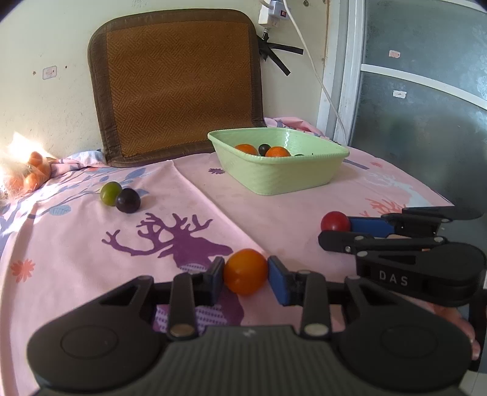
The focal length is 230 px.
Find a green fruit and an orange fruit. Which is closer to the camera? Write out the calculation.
Green fruit: at (109, 194), depth ≈ 22.4 cm
Orange fruit: at (246, 270), depth ≈ 13.9 cm
Comparison: 13.9 < 22.4
Closer to the camera: orange fruit
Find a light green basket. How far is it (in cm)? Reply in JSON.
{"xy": [264, 175], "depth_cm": 25.5}
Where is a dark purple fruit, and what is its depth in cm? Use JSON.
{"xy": [127, 202], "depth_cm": 21.9}
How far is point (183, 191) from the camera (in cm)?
27.5
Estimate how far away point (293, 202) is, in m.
0.27
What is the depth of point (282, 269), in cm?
12.2
